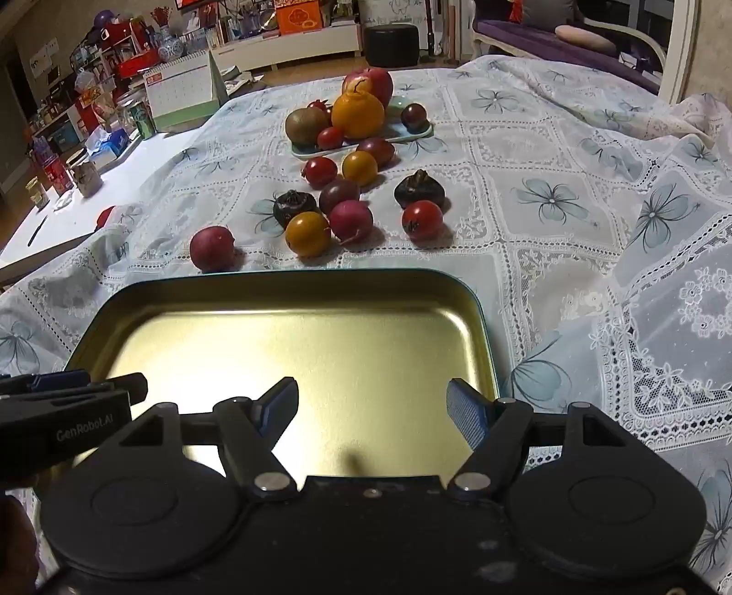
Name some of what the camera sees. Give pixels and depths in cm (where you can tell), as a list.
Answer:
- loose fruits [316,214]: 27.7 cm
- bare gold tin tray [284,292]: 25.2 cm
- lace-covered worktop [549,256]

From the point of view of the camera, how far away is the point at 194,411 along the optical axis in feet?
0.68

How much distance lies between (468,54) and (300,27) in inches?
53.37

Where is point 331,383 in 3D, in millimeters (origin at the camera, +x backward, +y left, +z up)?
(-217, 28, -53)

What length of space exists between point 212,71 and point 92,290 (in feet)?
2.51

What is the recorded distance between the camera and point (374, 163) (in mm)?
340

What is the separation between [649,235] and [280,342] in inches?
11.72

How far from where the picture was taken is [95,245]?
338mm

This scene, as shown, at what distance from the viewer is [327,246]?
28.3 cm

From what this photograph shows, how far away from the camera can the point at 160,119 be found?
32.46 inches

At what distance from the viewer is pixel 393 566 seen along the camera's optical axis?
0.04m

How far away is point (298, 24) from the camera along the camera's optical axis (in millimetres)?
2023

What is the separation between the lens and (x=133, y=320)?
25.9 centimetres

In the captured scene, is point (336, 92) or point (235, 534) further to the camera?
point (336, 92)

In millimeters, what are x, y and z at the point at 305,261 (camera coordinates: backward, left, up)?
(-287, 59, 34)

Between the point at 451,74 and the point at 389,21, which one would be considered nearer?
the point at 451,74

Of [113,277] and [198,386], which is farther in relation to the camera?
[113,277]

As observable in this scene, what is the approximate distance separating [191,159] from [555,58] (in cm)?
161.1
